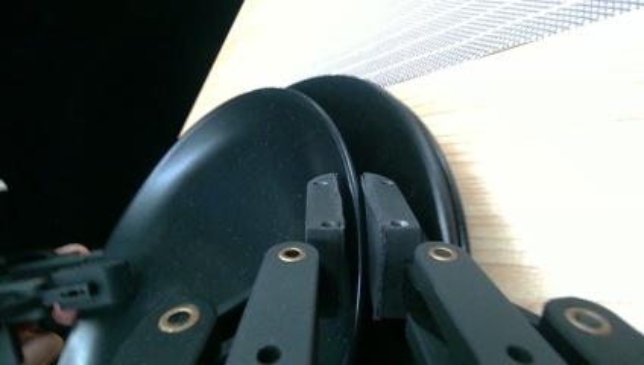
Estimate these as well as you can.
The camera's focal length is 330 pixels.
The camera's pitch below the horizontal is 37 degrees.
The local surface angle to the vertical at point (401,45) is 89 degrees.
